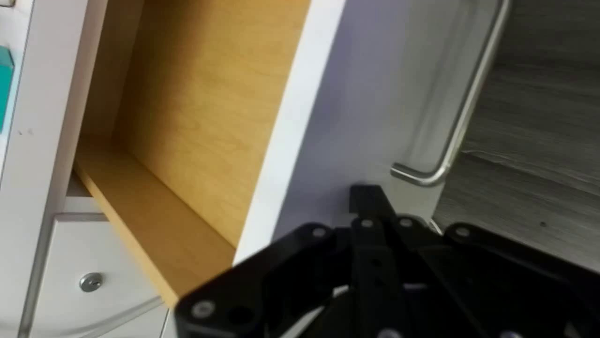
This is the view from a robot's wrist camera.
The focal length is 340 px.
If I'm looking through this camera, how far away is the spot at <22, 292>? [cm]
36.4 cm

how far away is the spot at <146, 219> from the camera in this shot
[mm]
336 mm

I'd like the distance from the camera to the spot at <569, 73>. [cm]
73.6 cm

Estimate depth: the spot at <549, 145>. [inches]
29.5 in

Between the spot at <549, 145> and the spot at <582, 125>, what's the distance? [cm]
6.8 cm

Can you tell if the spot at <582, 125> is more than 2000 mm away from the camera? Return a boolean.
false

